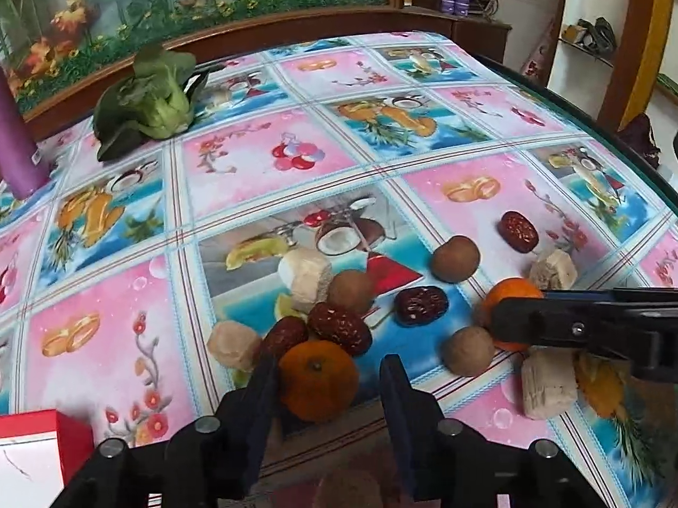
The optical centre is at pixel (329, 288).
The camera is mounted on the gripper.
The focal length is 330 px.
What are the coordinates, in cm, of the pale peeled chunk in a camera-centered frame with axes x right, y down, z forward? (-1.0, -0.4, 14.7)
